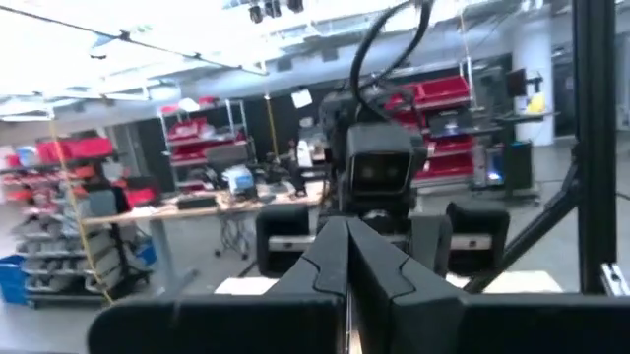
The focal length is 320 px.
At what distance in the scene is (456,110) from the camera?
3.957 metres

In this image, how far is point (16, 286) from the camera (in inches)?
117.79

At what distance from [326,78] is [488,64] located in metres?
2.280

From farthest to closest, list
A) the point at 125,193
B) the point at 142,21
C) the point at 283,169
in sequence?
the point at 142,21 > the point at 125,193 > the point at 283,169

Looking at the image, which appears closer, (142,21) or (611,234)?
(611,234)

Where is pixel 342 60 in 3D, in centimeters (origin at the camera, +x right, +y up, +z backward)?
(37.7, 183.8, -489.7)

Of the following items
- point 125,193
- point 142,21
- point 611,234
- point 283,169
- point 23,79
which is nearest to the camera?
point 611,234

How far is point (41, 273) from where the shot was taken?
2854 millimetres

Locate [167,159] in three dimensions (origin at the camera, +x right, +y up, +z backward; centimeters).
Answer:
(-240.9, 32.2, -511.0)

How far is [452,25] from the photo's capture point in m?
4.320

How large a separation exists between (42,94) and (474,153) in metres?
5.702

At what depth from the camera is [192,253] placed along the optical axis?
3.801 meters

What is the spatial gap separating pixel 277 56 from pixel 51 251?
3.799m

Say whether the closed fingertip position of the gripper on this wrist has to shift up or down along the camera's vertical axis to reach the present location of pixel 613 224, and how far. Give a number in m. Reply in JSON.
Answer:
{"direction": "down", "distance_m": 0.049}

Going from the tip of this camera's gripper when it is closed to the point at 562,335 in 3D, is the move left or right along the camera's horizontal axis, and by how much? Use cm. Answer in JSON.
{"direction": "right", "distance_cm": 1.8}

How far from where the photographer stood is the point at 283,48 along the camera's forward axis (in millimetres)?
4978

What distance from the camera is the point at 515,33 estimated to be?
421.5cm

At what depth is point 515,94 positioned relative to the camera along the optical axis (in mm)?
3862

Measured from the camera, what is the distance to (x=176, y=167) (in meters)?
5.188

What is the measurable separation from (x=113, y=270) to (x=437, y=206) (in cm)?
357.3

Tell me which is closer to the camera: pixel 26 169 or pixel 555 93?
pixel 26 169

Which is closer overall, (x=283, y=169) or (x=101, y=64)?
(x=283, y=169)

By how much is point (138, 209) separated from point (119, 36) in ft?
7.047

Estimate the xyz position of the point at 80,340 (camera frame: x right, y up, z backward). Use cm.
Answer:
(-174.3, -118.3, -231.6)

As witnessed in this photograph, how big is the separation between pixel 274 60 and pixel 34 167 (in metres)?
3.397

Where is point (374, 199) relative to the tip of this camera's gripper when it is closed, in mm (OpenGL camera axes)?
(35, 4, -145)

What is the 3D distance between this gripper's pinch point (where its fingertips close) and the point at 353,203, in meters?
0.149
